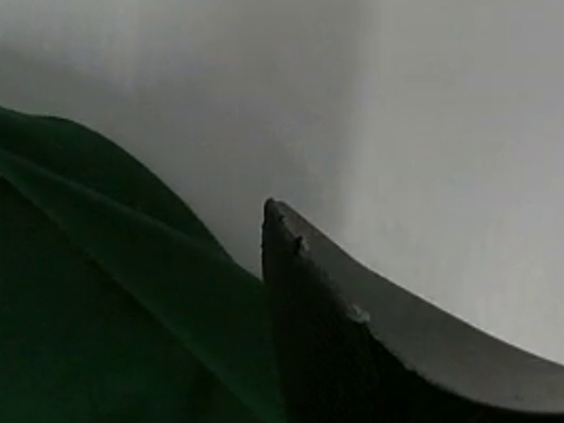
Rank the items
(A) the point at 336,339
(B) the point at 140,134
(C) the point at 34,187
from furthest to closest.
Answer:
(B) the point at 140,134 → (C) the point at 34,187 → (A) the point at 336,339

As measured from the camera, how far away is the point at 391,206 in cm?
20.6

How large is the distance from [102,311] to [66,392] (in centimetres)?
2.1

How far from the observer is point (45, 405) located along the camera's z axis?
19.3 centimetres

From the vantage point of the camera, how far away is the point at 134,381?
0.20m

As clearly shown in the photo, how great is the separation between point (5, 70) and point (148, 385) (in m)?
0.08

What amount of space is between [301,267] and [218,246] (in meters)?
0.07

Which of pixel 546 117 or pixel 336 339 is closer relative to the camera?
pixel 336 339

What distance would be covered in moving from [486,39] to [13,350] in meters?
0.13

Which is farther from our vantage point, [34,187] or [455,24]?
[455,24]

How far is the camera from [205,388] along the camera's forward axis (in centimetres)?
20.1

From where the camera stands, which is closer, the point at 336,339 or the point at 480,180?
the point at 336,339

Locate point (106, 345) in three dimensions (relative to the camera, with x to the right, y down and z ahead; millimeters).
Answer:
(-41, 31, 193)

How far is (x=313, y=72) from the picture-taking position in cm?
19.5

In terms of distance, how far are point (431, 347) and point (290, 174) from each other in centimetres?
11.4

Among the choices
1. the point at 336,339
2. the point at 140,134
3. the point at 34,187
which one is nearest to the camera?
the point at 336,339

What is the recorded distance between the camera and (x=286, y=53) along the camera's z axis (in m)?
0.19

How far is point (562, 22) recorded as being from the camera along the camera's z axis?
0.20 metres

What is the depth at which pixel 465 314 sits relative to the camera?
0.22 m

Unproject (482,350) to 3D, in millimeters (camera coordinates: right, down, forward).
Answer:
(20, 14, 91)

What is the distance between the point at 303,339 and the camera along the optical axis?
12.2cm

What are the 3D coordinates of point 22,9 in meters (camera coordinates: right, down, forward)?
(-0.060, -0.047, 0.183)

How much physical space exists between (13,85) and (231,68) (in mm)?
52
